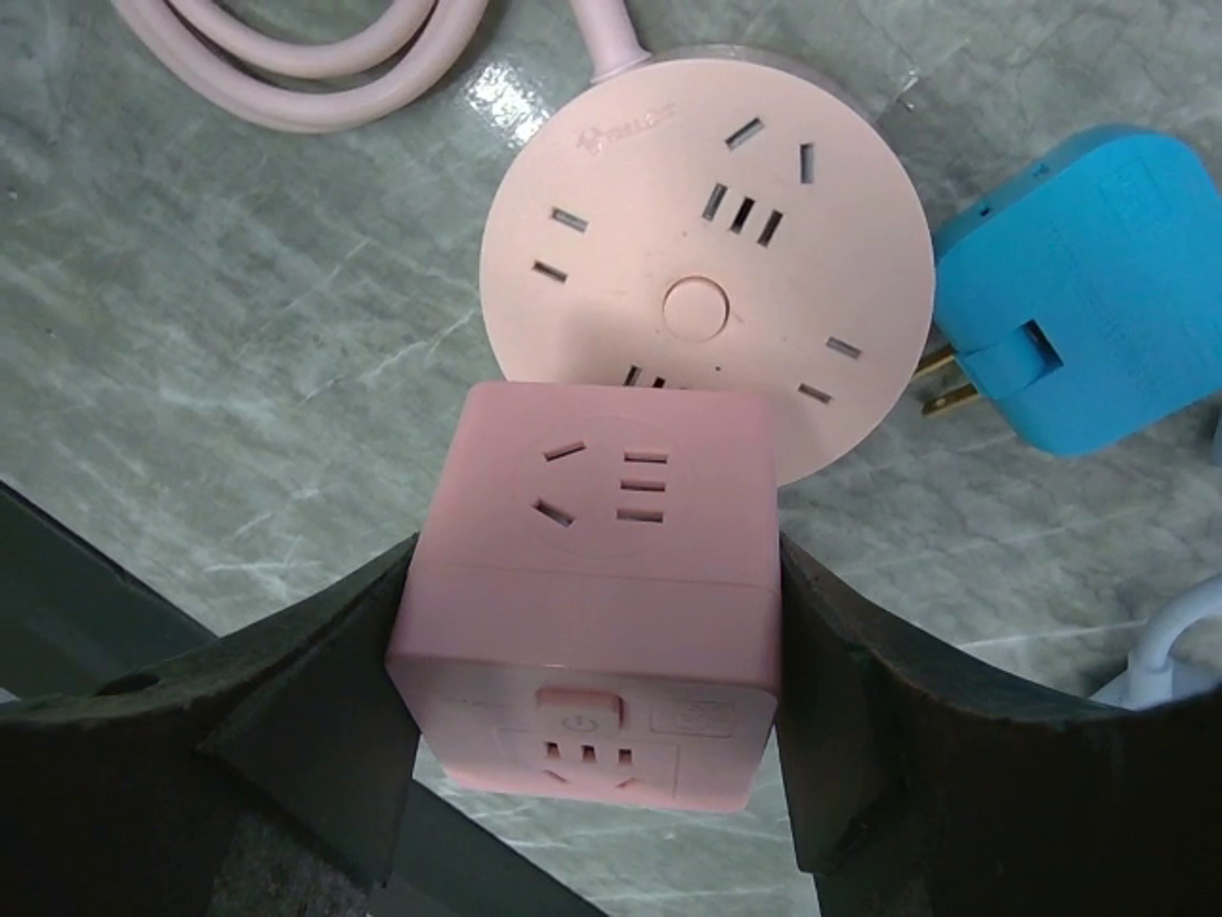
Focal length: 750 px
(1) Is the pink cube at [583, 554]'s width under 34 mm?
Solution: Nope
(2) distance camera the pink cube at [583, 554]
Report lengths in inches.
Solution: The pink cube at [583, 554] sits about 4.6 in away.
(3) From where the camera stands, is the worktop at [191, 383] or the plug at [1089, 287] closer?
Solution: The plug is nearer.
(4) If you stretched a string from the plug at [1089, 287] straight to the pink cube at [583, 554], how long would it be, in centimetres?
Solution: Straight line: 12.7 cm.
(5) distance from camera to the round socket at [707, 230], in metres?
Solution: Somewhere near 0.157 m.
